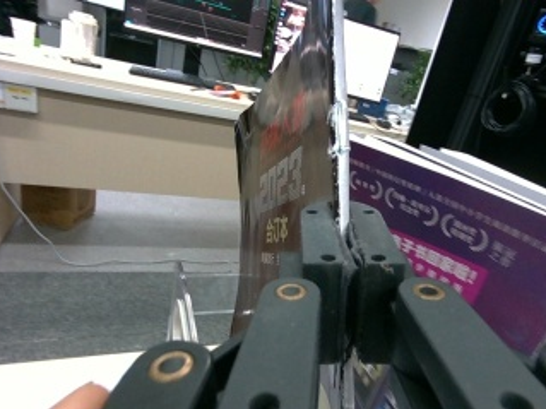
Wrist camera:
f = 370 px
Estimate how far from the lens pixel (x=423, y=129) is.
The distance from the camera to pixel (x=423, y=129) is 54.0 in.
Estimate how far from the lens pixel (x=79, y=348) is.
The distance from the camera to pixel (x=79, y=348) is 46.9 in.
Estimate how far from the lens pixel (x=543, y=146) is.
The distance from the camera to pixel (x=543, y=146) is 44.5 in.
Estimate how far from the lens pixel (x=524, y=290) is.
The distance from the camera to pixel (x=524, y=290) is 7.0 in.
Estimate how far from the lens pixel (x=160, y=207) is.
The distance from the camera to pixel (x=160, y=207) is 84.6 in.
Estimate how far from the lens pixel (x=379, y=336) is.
The distance from the camera to pixel (x=379, y=336) is 3.2 in.
